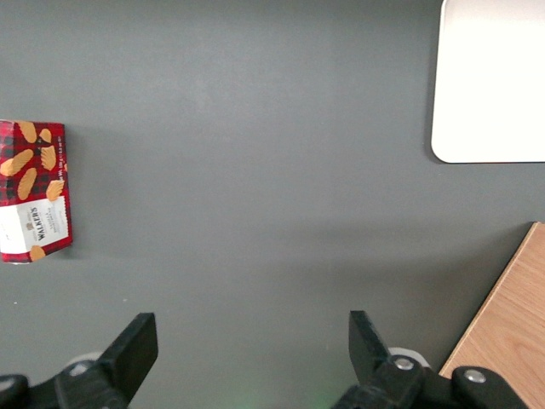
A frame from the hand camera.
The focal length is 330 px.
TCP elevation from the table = 16.2 inches.
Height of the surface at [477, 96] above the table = 0.0 inches.
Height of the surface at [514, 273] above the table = 1.5 inches.
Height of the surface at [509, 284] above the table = 1.9 inches.
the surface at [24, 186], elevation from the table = 3.4 inches.
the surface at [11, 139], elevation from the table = 4.0 inches.
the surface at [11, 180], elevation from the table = 4.2 inches.
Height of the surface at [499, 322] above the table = 3.3 inches.
